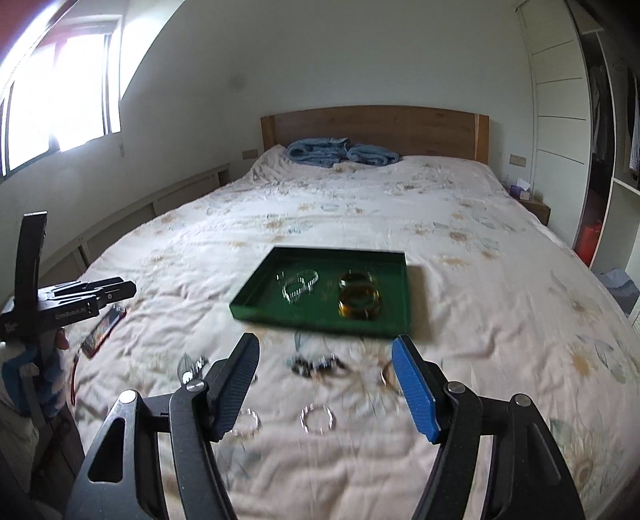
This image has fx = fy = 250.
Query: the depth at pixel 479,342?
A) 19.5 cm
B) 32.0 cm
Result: B
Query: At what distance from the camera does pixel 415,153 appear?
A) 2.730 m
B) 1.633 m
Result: B
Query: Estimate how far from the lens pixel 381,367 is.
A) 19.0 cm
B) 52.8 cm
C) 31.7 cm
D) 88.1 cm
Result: C
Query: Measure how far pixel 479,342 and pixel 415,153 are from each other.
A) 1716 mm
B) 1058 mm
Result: A
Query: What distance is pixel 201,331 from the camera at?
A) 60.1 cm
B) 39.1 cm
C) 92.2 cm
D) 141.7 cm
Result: B
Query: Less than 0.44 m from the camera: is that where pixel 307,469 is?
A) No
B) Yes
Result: B
